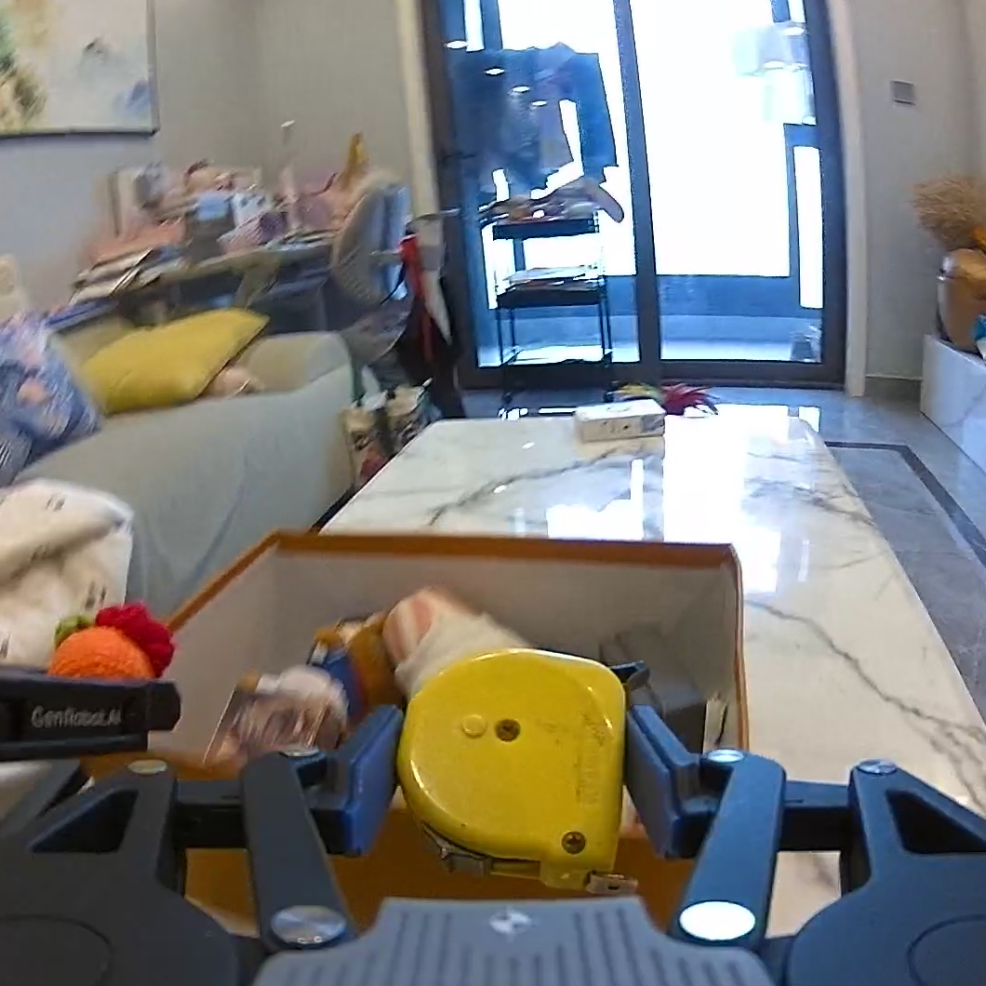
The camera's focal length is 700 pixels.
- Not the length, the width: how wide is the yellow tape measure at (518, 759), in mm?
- roughly 38 mm
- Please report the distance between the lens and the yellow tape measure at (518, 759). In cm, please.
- The depth is 11.0 cm.
